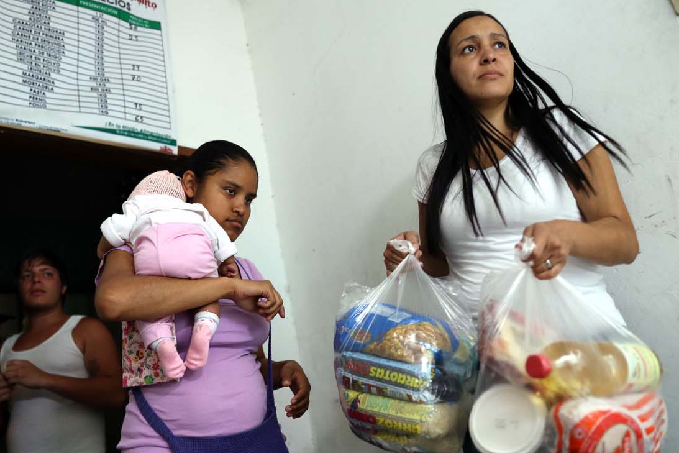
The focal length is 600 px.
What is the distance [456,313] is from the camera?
104 cm

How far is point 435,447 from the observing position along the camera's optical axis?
2.94ft

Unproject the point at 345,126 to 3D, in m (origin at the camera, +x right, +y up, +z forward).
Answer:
(0.02, 0.35, 2.08)

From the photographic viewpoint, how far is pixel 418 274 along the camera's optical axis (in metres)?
1.12

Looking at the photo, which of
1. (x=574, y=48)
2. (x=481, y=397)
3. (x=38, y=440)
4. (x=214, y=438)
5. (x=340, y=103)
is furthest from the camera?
(x=340, y=103)

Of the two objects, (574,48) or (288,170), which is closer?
(574,48)

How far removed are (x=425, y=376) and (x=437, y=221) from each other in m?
0.38

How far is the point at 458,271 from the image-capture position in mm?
1187

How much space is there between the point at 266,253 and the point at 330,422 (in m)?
0.69

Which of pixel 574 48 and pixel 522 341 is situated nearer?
pixel 522 341

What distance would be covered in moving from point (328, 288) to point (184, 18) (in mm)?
1297

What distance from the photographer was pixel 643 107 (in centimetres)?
129

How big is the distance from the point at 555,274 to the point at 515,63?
2.09 feet

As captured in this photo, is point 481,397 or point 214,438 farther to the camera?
point 214,438

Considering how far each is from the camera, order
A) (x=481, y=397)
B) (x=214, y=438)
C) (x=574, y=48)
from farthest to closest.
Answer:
(x=574, y=48)
(x=214, y=438)
(x=481, y=397)

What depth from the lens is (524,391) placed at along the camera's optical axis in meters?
0.79

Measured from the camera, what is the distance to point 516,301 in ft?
2.93

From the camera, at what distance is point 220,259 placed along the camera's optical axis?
1206 millimetres

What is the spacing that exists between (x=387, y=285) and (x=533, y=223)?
29 cm

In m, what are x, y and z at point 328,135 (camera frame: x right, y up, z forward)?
(-0.04, 0.33, 2.16)

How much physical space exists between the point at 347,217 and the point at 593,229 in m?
1.13

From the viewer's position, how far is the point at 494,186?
1.12 metres

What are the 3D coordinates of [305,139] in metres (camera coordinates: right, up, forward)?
(-0.13, 0.33, 2.26)
